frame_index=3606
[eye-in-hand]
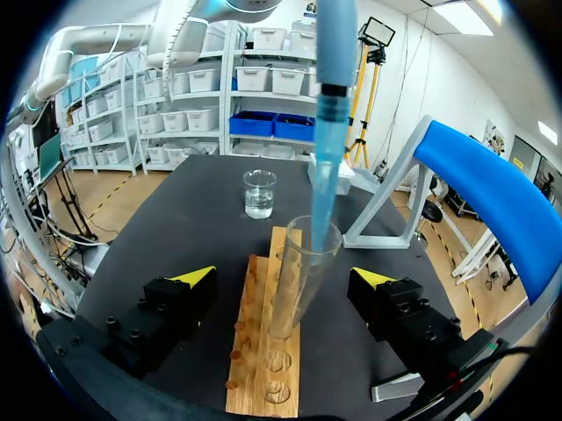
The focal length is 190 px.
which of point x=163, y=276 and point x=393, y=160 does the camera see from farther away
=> point x=393, y=160
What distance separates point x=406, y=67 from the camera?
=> around 151.1 cm
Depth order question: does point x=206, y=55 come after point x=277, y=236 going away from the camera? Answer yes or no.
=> yes
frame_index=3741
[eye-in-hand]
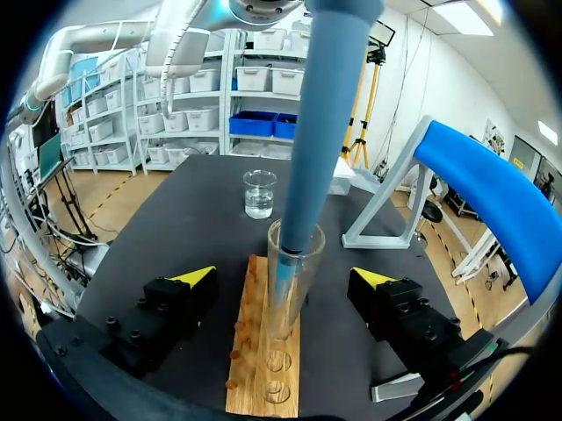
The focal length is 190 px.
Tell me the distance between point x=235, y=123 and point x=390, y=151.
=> around 206.0 cm
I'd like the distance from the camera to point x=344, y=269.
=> around 29.5 cm
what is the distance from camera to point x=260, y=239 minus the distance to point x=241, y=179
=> around -17.1 cm
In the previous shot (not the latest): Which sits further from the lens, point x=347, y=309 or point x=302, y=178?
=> point x=302, y=178
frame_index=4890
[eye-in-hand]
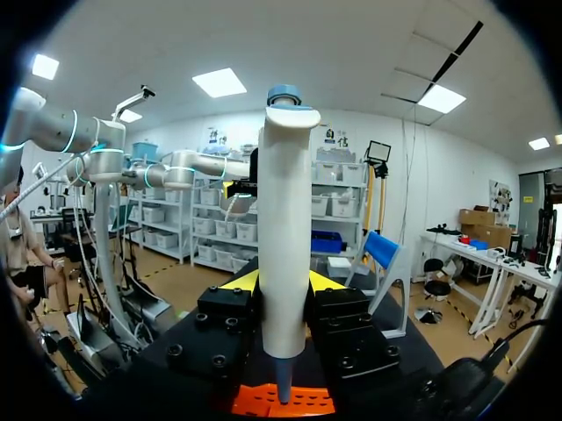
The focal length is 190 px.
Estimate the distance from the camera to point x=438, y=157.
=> around 231.9 cm
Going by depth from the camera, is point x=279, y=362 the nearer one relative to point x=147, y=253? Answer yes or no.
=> yes
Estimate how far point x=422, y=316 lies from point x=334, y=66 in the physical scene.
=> around 289.6 cm
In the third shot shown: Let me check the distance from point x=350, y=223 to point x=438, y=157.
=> around 204.3 cm
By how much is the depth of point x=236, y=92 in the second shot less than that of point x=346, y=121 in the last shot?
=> 118.6 cm
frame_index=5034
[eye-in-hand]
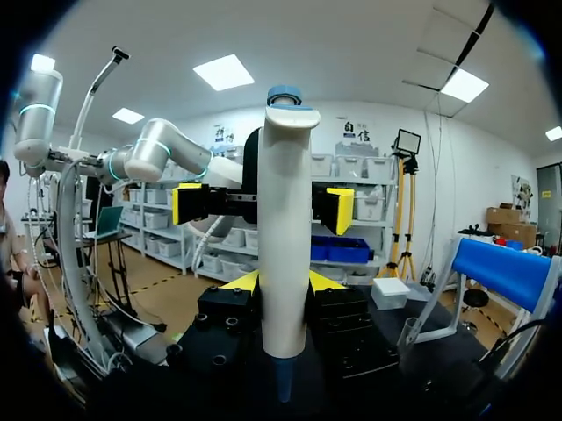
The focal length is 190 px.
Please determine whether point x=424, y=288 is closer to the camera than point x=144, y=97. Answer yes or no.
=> yes
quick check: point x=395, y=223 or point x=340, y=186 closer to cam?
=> point x=395, y=223
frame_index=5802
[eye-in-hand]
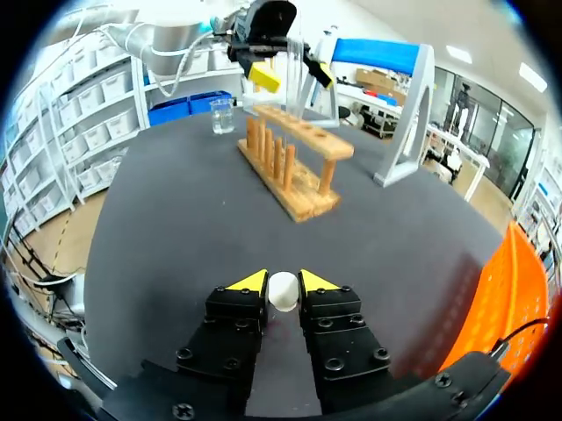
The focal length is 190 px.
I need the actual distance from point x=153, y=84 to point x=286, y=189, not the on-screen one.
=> around 180.7 cm
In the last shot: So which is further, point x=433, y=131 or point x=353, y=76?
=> point x=353, y=76
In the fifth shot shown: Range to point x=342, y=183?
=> around 28.6 cm
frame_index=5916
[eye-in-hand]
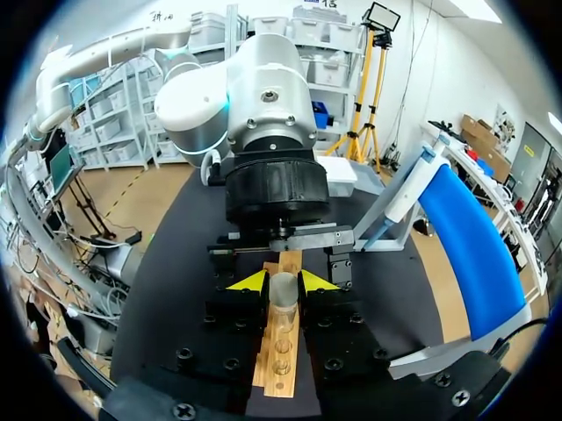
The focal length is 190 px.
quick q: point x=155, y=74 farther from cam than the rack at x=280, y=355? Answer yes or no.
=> yes
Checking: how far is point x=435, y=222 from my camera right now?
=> around 17.7 cm
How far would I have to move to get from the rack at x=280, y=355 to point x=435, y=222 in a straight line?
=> around 25.7 cm
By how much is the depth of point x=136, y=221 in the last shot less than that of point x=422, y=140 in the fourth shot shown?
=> 63.1 cm
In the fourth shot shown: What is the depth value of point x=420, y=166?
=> around 201.9 cm
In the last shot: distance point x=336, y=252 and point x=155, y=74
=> around 280.3 cm
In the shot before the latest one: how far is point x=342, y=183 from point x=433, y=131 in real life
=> around 159.4 cm
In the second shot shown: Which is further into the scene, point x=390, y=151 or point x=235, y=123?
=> point x=390, y=151
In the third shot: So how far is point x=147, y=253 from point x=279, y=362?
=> around 342.8 cm
